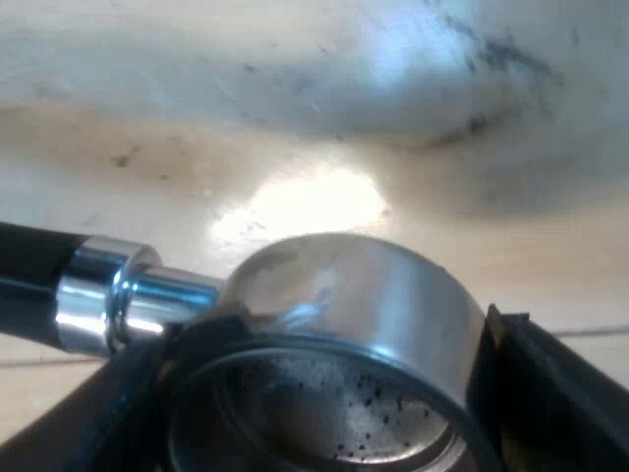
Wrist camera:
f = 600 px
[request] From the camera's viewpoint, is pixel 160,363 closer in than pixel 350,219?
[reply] Yes.
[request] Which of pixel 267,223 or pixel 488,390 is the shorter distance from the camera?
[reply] pixel 488,390
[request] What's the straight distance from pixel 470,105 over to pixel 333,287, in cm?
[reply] 10.5
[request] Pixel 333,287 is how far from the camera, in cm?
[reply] 10.0
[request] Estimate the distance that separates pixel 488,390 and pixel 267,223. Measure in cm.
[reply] 12.6
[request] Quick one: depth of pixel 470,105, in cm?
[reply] 18.2
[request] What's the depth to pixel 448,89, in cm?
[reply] 18.1
